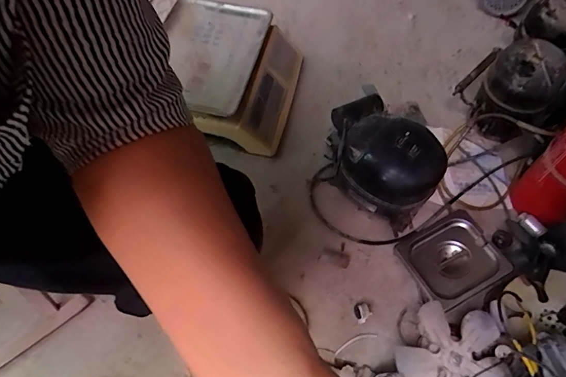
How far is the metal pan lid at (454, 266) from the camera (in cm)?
75.8
